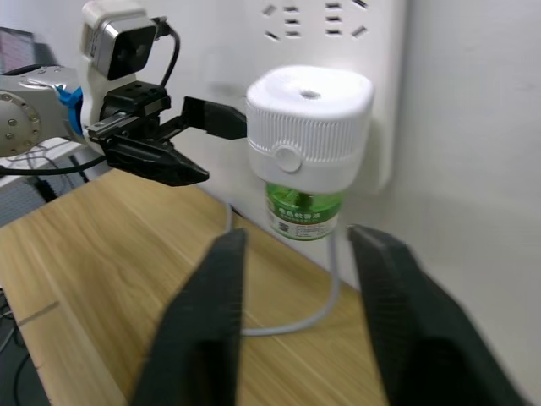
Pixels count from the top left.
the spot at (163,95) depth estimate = 26 centimetres
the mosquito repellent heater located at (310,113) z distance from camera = 16 centimetres
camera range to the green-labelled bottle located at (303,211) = 20 centimetres
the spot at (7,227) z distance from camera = 54 centimetres
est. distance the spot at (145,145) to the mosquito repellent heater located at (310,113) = 13 centimetres
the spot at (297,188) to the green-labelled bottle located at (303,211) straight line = 2 centimetres
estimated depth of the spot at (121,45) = 21 centimetres
